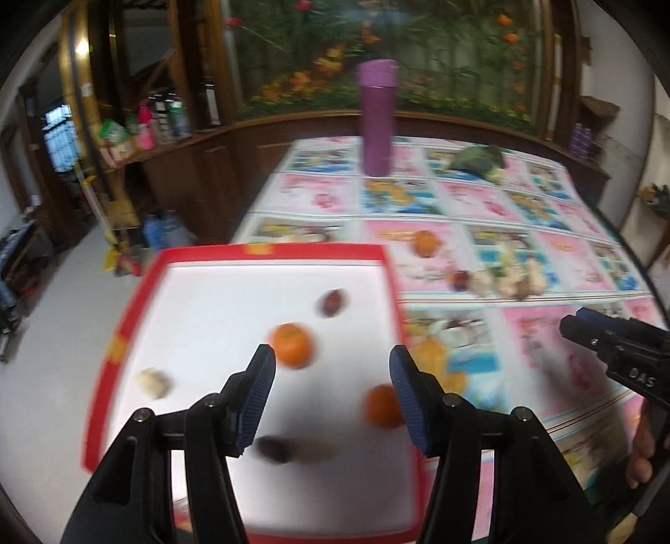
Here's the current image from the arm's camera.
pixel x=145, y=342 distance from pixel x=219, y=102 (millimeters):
1486
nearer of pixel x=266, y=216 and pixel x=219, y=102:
pixel x=266, y=216
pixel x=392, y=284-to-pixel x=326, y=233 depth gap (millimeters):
92
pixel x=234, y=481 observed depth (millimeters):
132
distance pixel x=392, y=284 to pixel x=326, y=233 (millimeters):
131
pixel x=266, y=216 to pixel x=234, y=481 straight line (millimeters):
327
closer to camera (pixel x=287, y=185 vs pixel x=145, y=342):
pixel x=145, y=342
